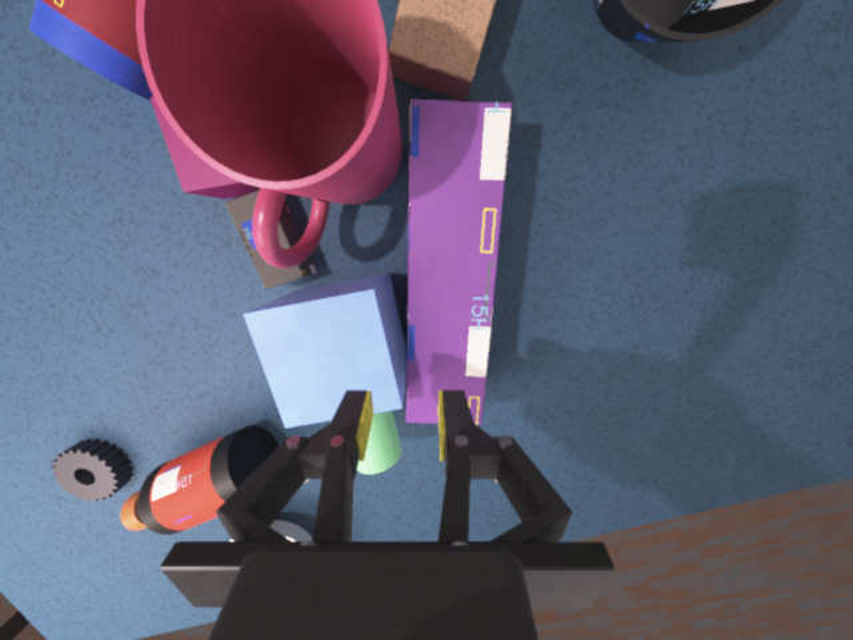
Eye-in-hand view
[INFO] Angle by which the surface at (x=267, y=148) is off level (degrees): 88
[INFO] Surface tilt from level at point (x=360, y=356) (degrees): 0
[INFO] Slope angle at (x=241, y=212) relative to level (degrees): 0
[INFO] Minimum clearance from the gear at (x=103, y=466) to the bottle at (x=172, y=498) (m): 0.023
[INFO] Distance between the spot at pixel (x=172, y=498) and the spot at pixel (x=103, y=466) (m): 0.097
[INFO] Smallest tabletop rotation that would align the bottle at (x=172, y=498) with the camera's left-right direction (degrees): 25
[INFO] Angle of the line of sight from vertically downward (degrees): 16
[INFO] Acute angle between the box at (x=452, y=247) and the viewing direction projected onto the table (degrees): 1
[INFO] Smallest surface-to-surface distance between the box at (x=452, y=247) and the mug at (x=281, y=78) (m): 0.006
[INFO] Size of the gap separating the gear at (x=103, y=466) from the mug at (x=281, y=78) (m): 0.256
